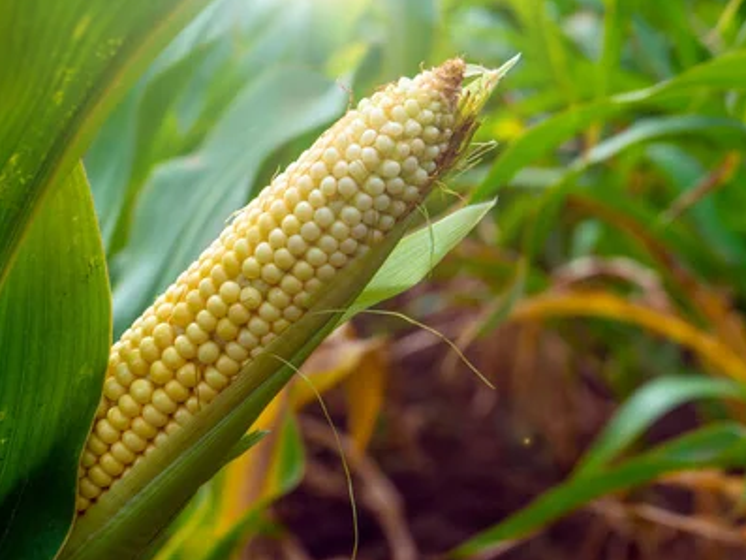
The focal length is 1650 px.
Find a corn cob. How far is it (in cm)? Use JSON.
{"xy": [269, 269], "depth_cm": 52.9}
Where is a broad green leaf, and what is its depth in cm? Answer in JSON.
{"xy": [215, 183], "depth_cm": 75.1}
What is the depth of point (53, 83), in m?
0.489
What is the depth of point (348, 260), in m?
0.531
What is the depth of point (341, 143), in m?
0.530
